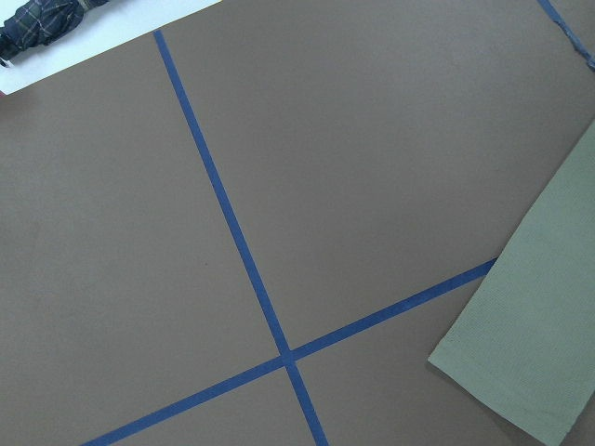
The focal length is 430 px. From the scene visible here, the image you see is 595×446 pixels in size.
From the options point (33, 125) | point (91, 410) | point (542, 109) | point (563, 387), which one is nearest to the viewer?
point (563, 387)

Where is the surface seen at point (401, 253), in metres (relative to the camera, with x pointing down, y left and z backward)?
(0.026, -0.098, -0.411)

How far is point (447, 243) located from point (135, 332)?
309 mm

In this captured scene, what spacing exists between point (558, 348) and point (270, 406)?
10.14 inches

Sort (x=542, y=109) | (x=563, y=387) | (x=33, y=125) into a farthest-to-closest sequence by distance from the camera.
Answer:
(x=33, y=125) → (x=542, y=109) → (x=563, y=387)

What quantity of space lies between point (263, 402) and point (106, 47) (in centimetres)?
53.6

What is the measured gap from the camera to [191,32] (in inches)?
19.67

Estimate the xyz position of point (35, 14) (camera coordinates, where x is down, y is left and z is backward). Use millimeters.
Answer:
(-295, 366, -599)

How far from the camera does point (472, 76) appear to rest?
1.480ft

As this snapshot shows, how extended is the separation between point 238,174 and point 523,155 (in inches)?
11.21

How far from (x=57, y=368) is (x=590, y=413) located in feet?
1.574

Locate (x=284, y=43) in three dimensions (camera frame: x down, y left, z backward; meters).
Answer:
(-0.204, 0.016, -0.484)

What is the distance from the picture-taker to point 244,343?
1.321ft

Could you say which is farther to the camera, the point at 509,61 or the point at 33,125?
the point at 33,125

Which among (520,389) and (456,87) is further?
(456,87)

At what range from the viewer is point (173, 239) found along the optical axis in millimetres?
436

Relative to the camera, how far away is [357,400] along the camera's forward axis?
38.1 cm

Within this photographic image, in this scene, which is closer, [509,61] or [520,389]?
[520,389]

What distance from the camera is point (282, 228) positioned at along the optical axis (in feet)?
1.405

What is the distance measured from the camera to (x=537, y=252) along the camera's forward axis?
0.398 metres

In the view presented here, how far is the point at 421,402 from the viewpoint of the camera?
376 millimetres

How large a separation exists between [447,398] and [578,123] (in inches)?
11.69

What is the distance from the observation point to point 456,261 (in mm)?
404
